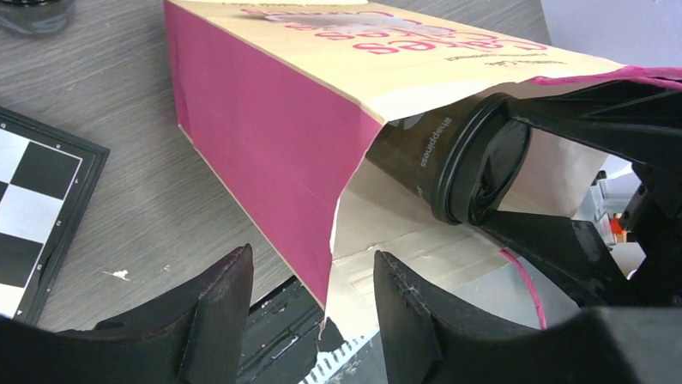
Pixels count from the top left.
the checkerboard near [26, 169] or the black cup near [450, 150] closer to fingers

I'd say the black cup.

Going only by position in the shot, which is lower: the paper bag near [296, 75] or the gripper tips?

The gripper tips are lower in the shot.

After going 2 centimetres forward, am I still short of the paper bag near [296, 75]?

yes

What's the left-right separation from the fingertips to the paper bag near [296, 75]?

For the paper bag near [296, 75]: 0.6 centimetres to the left.

